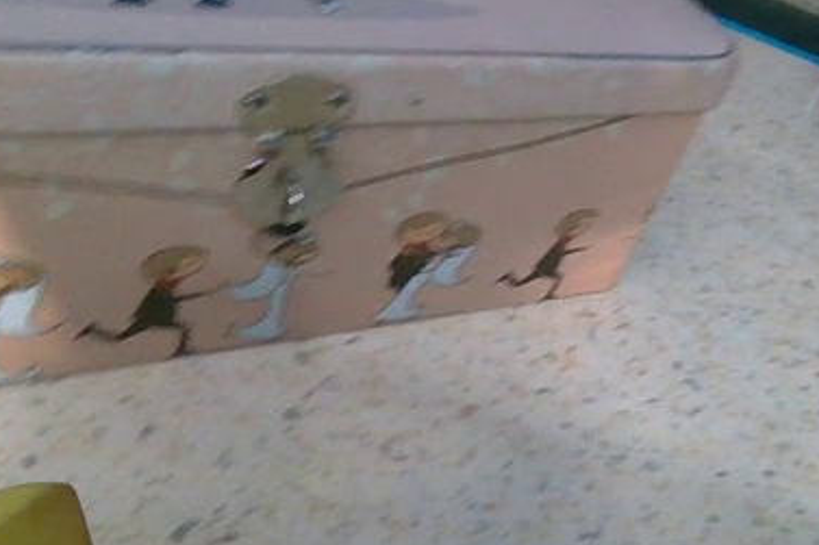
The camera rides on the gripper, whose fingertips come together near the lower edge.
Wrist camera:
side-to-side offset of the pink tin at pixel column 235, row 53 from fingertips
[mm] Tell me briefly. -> That's 49 millimeters to the left.
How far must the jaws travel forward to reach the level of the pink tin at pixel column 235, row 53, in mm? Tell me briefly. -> 82 millimeters ahead.
